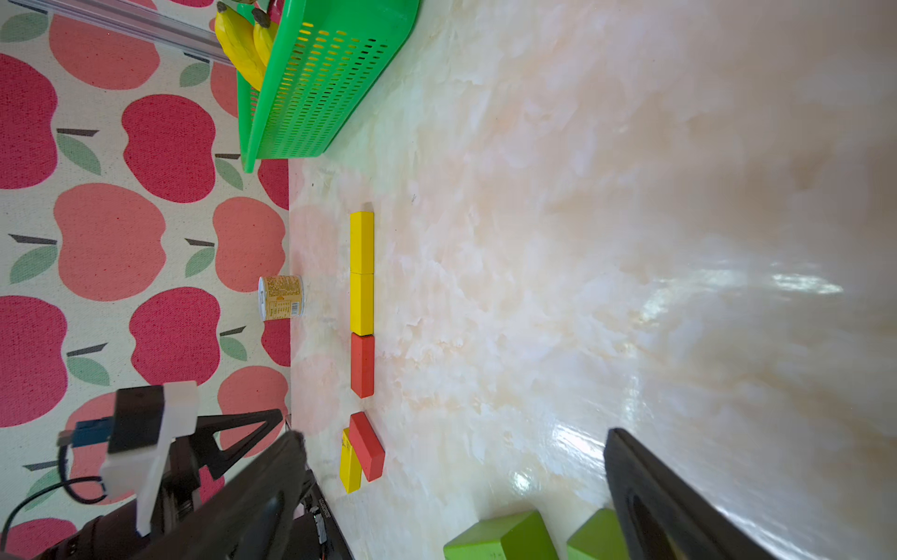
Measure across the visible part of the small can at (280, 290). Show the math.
Actual size ≈ 7.2 cm
Edge pixels: (279, 276), (282, 318)
Apparent size = √((282 − 279)² + (318 − 276)²) = 42 px
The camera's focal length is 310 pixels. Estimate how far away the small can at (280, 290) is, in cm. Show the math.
Depth = focal length × actual size ÷ apparent size = 310 × 7.2 ÷ 42 = 53.1 cm
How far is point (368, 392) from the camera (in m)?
0.336
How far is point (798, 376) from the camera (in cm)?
9.4
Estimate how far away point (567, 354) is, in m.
0.154
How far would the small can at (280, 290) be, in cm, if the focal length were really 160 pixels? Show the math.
Depth = focal length × actual size ÷ apparent size = 160 × 7.2 ÷ 42 = 27.4 cm
